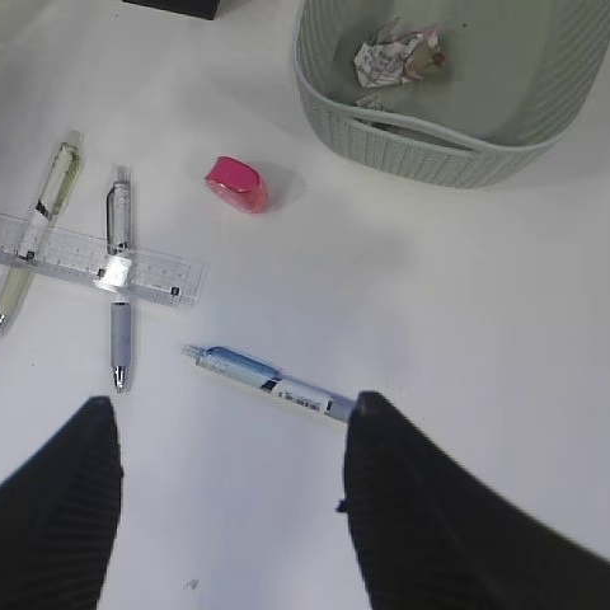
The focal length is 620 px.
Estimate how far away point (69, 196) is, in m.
0.425
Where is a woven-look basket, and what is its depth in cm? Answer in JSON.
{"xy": [529, 51], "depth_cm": 40.4}
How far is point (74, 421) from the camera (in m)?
0.104
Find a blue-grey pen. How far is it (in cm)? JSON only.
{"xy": [221, 361], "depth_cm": 37.8}
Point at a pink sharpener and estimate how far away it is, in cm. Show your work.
Location: (238, 183)
Opposite edges: (213, 167), (267, 203)
Span in the image = √((267 − 213)² + (203 − 167)²) = 65 px
Actual span ≈ 4.1 cm
Depth = focal length × actual span ÷ span in the image = 620 × 4.1 ÷ 65 = 39.1 cm
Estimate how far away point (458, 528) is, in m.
0.074
